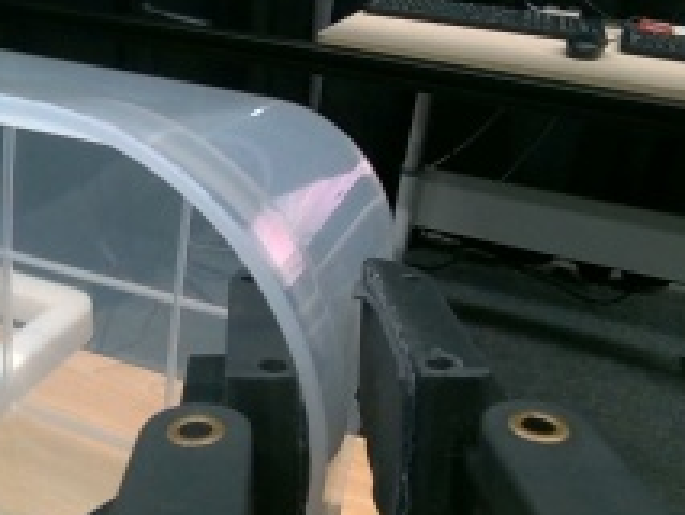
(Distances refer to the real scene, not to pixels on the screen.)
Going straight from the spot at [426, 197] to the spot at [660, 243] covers 0.52 m.
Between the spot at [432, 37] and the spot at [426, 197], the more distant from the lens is the spot at [426, 197].
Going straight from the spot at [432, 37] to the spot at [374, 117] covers 0.79 m.
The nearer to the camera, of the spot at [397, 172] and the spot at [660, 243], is the spot at [660, 243].
